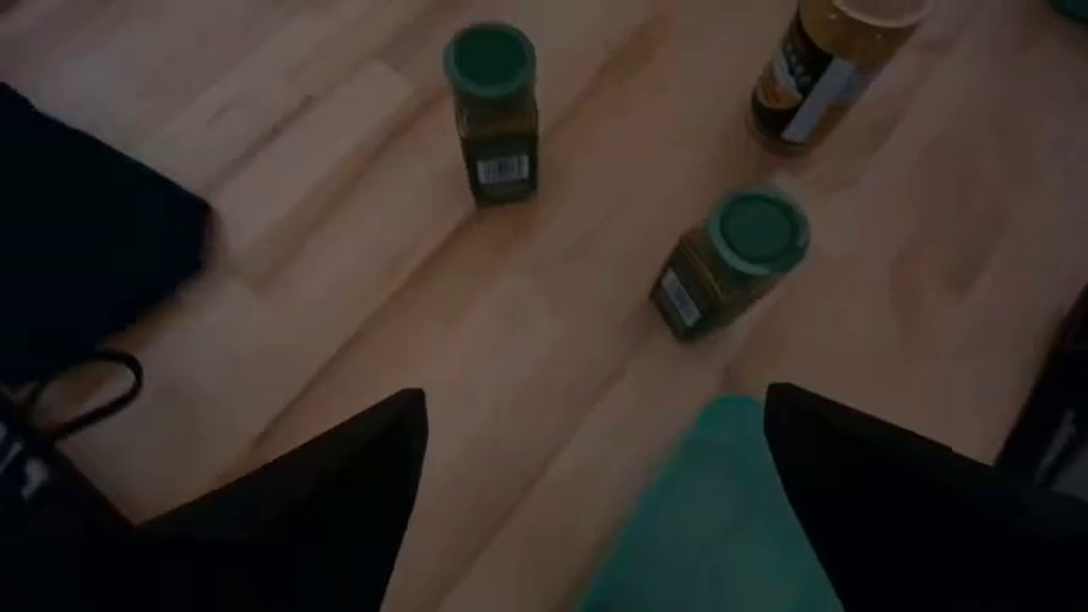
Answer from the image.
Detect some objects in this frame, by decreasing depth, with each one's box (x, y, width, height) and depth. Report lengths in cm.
- black object: [0, 85, 211, 301]; 32.4 cm
- black object: [996, 287, 92, 199]; 31.3 cm
- teal cloth: [581, 398, 261, 214]; 30.4 cm
- glass jar with black label: [750, 0, 183, 153]; 28.8 cm
- spice jar with green lid: [444, 22, 95, 184]; 26.4 cm
- spice jar with green lid: [651, 187, 158, 153]; 23.8 cm

